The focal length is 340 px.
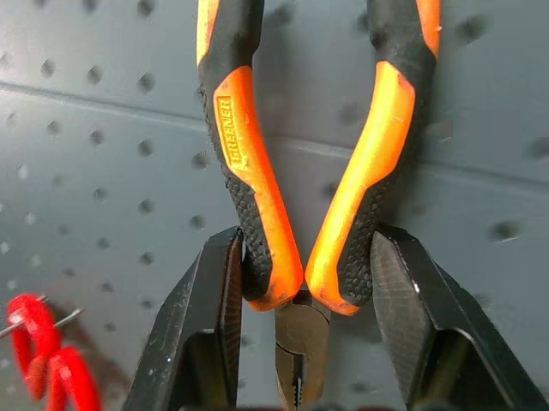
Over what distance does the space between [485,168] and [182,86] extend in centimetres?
9.2

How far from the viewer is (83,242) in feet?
0.478

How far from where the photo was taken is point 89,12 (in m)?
0.115

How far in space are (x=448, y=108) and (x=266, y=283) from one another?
64mm

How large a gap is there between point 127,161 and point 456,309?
4.51 inches

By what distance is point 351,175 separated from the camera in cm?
8.2

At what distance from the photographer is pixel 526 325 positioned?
9.6 cm

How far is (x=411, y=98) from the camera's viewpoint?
0.076 m

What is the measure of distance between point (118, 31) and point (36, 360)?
0.509ft

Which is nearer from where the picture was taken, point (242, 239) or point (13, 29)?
point (242, 239)

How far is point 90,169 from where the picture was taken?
133mm

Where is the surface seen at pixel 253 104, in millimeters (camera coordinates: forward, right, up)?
(84, -5, 26)

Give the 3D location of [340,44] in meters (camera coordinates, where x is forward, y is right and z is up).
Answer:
(0.088, 0.018, 0.042)

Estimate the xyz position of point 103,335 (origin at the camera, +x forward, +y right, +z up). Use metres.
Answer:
(0.159, -0.081, -0.062)

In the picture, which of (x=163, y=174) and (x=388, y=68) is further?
(x=163, y=174)

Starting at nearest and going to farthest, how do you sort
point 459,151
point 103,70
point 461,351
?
point 461,351 → point 459,151 → point 103,70

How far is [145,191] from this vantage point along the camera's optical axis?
0.412 ft

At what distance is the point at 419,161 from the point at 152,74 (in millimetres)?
89

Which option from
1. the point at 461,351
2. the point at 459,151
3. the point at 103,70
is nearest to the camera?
the point at 461,351

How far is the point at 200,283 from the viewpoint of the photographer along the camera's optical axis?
72 millimetres

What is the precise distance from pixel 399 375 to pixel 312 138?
0.207ft

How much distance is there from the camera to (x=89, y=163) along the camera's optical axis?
0.435 ft

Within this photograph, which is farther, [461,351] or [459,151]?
[459,151]
